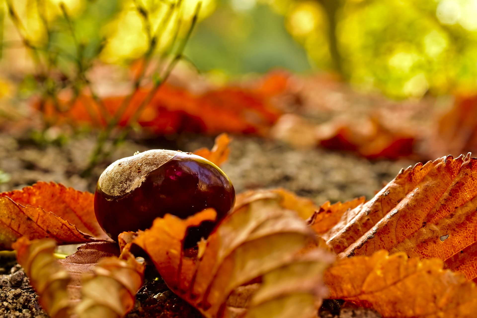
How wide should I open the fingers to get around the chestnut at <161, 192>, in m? 0.032 m.
